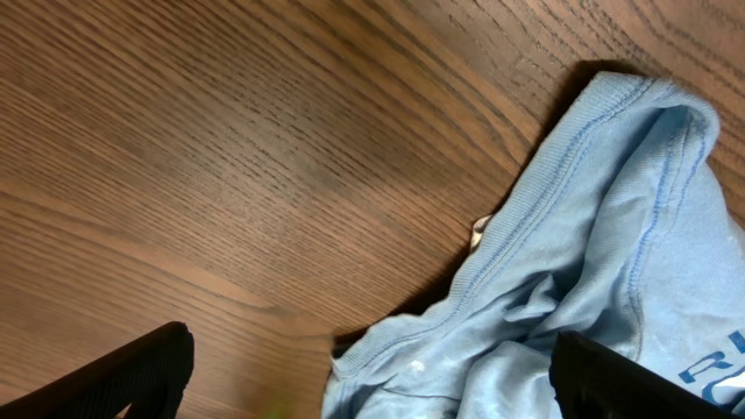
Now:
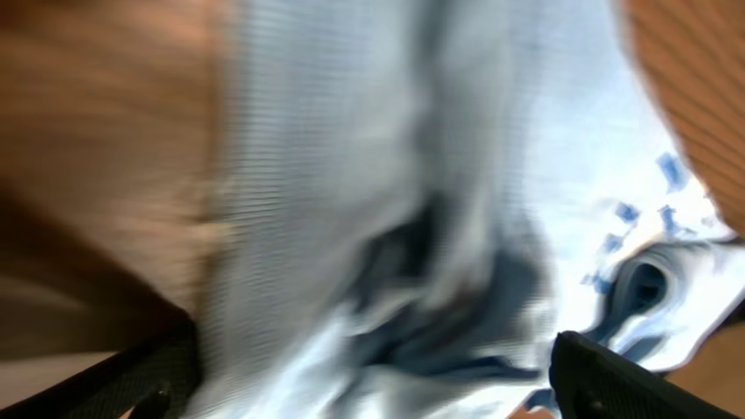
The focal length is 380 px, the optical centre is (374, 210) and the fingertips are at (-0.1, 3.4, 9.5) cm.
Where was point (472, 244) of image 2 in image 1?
[593, 297]
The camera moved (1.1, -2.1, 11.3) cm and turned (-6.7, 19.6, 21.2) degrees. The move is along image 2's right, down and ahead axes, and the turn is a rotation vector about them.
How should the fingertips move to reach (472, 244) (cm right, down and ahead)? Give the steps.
Same point in image 1: (593, 297)
Lens distortion: small
Corrected for the turn = (593, 297) rotated by (6.7, -19.6, -21.2) degrees = (451, 193)
Shift in y = 193 - 244 = -51 px
Pixels from centre = 193 - 210 = -17 px
Depth = (focal length × move down - pixels from centre × move ahead) / shift = (380 × (-2.1) - (-17) × 11.3) / (-51) = (-798 - (-192.1)) / (-51) = -605.9 / (-51) = 11.9 cm
Right of the camera = (x - centre x) × depth / focal length = (472 - 374) × 11.9 / 380 = 3.1 cm
Down from the camera = (y - centre y) × depth / focal length = (244 - 210) × 11.9 / 380 = 1.1 cm
From the fingertips = (right, down, depth) - fingertips = (3.1, 1.1, 11.9) - (-0.1, 3.4, 9.5) = (3.2, -2.3, 2.4) cm
If I closed now, would that point be between the fingertips? no
